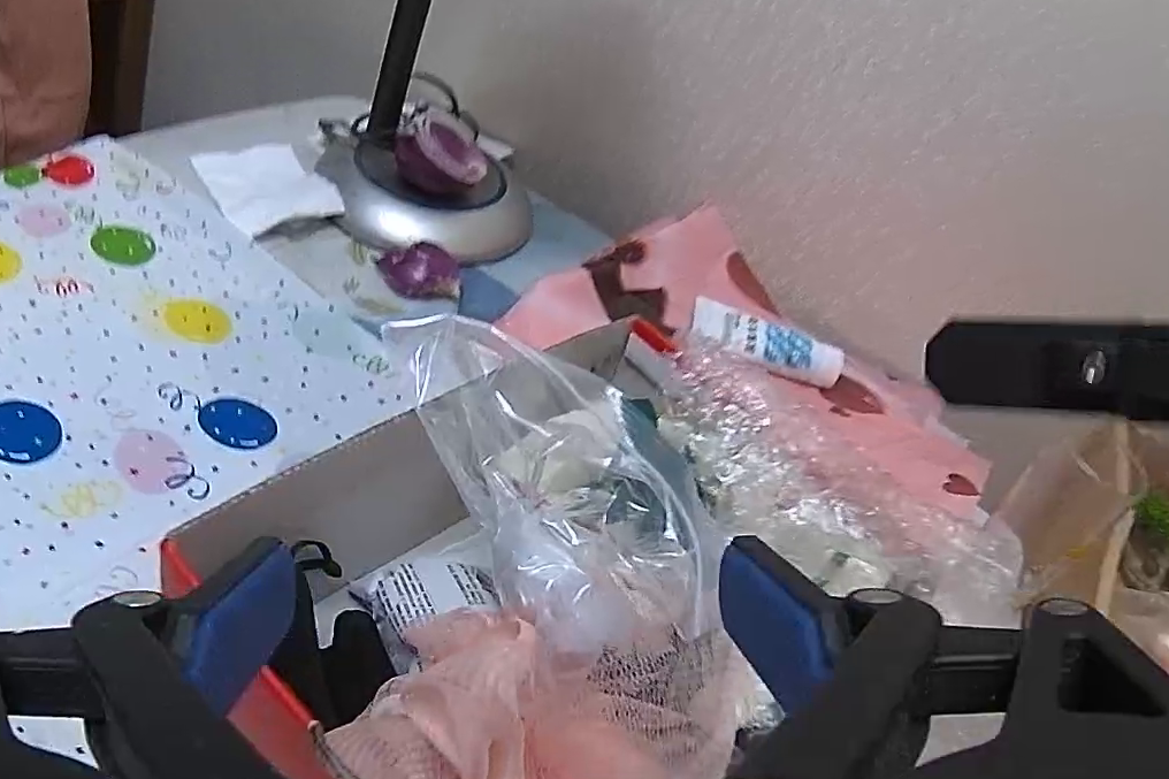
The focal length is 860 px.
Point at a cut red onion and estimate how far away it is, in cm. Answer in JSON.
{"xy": [417, 272], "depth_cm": 56.2}
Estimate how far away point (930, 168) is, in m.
0.586
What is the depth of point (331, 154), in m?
0.647
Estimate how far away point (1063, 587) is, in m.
0.450
